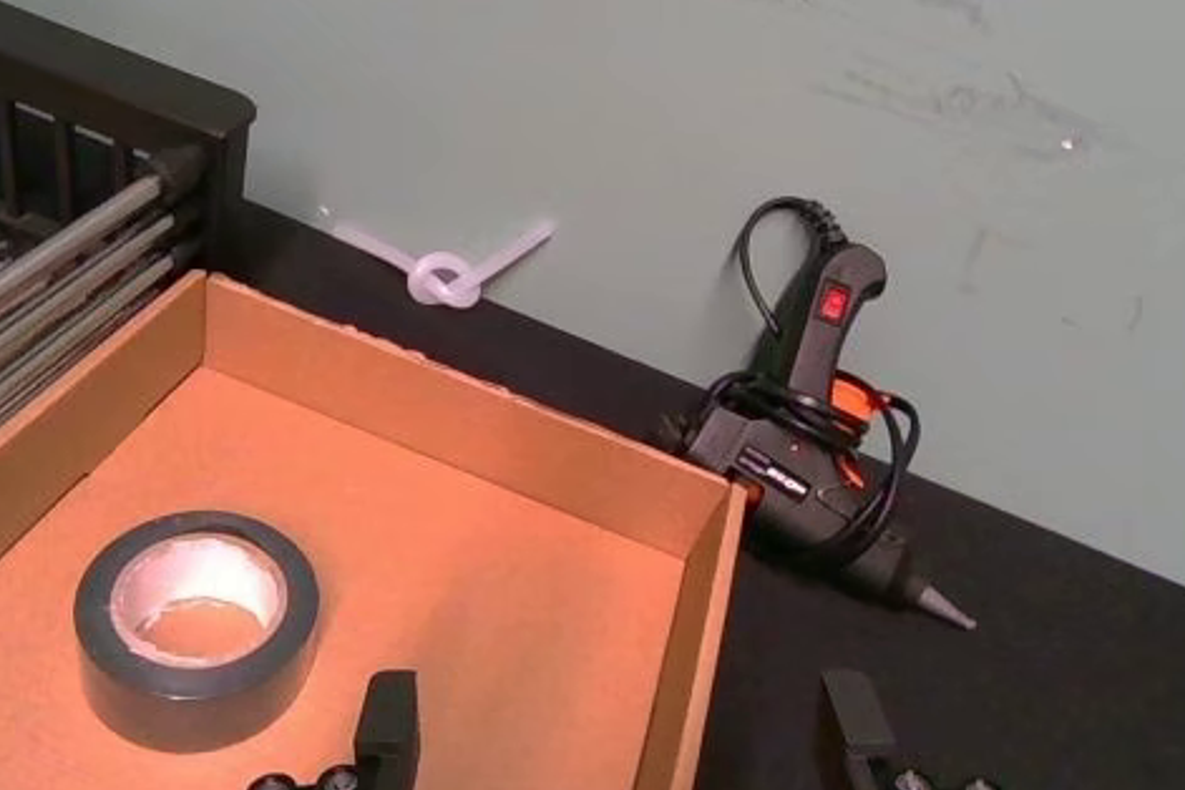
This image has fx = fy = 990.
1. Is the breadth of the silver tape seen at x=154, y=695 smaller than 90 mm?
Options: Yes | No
Yes
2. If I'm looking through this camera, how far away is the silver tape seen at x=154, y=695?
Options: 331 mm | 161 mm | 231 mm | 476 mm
231 mm
